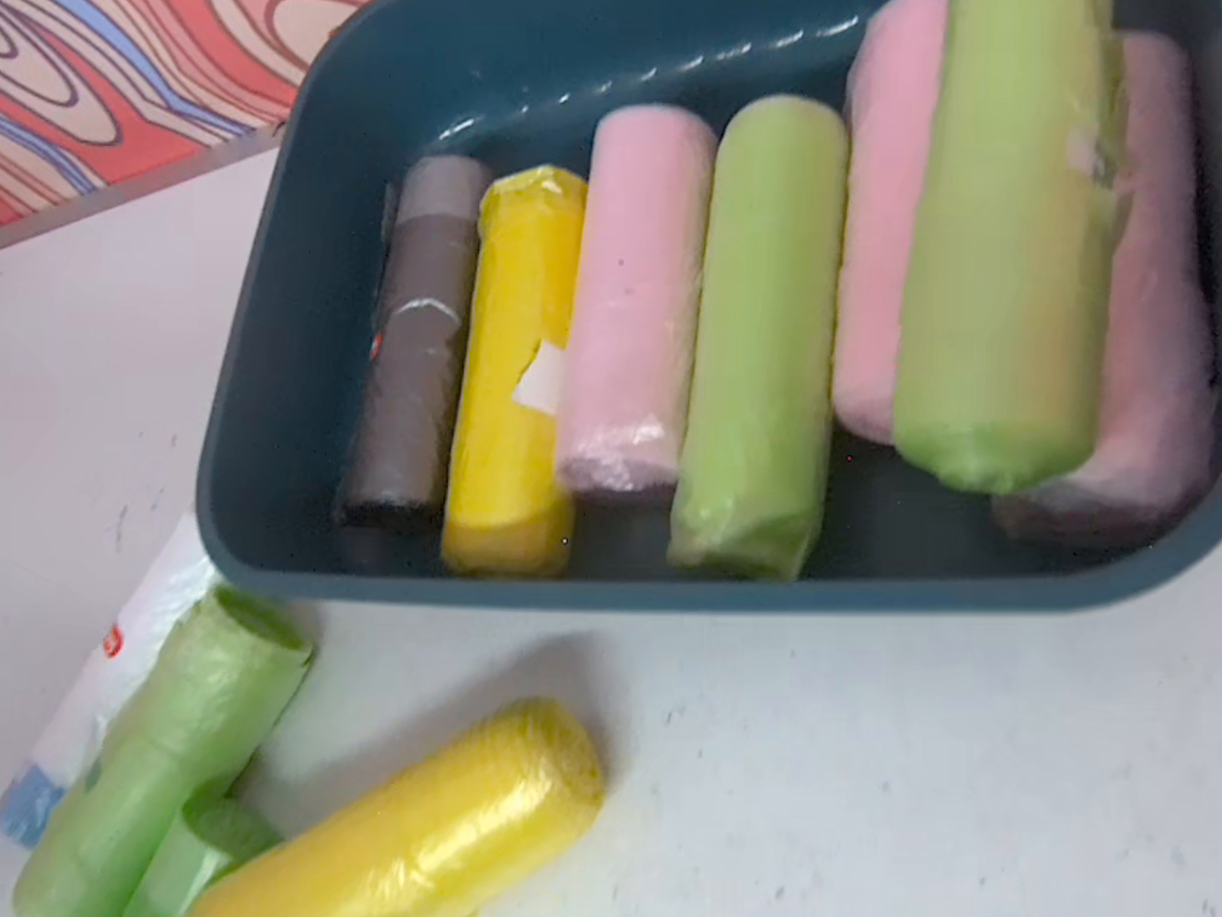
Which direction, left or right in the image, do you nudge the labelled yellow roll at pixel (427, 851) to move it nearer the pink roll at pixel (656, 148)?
right

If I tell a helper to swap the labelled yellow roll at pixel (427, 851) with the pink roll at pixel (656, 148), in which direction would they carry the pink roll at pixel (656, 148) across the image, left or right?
left

